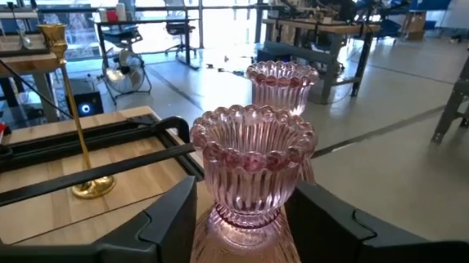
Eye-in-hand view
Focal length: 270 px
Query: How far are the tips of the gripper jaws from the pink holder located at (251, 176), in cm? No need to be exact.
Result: About 3 centimetres.
